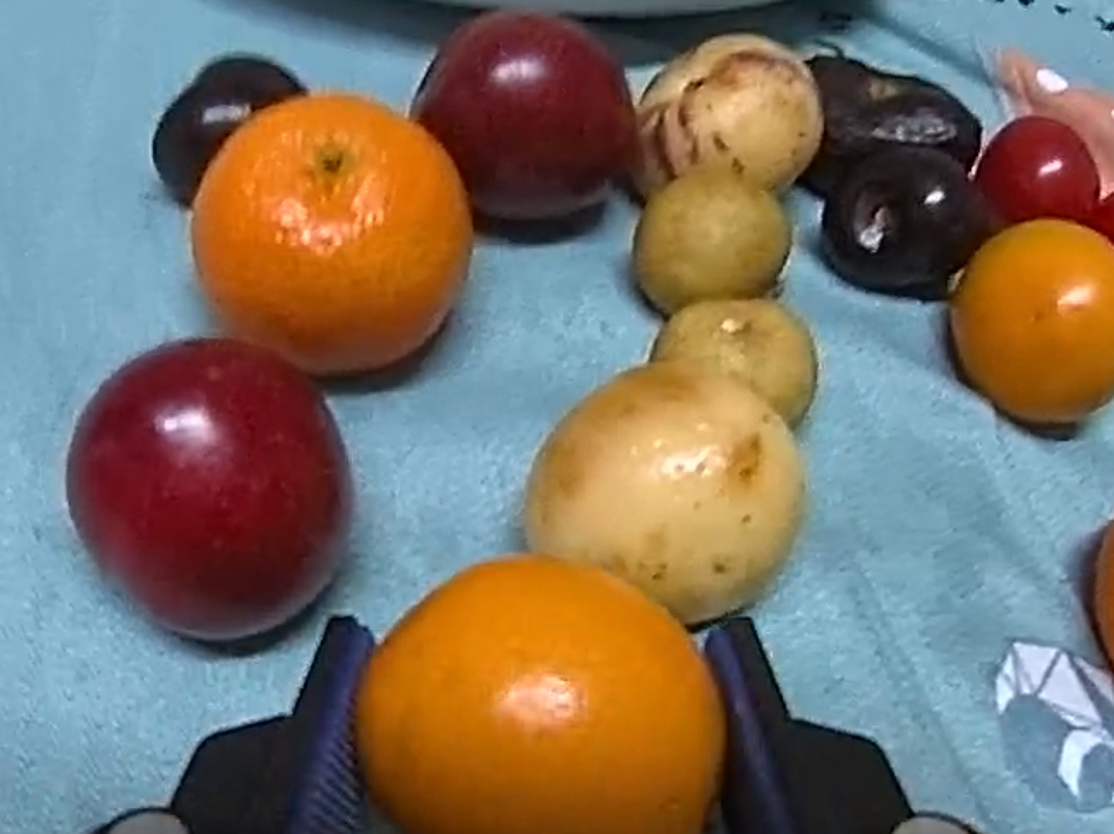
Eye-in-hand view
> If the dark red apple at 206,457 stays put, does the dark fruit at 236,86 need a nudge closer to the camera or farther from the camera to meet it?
closer
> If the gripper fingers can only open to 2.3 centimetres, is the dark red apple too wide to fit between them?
yes
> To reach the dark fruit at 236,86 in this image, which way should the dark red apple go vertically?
up
